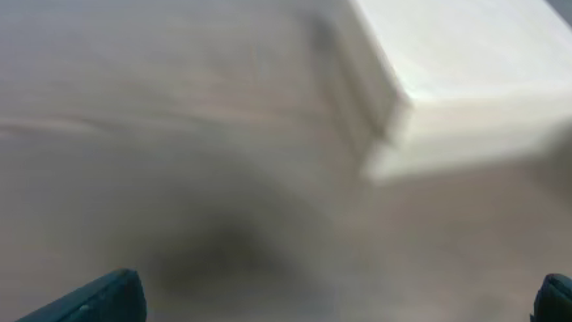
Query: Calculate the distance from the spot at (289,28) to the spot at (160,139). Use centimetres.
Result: Approximately 18.6 cm.
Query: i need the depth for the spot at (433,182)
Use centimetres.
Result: Approximately 35.7 cm.
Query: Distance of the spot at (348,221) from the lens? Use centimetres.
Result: Approximately 32.9 cm.
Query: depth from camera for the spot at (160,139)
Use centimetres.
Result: Approximately 35.3 cm.
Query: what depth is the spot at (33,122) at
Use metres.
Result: Approximately 0.350 m.
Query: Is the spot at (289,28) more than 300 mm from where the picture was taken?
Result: Yep.
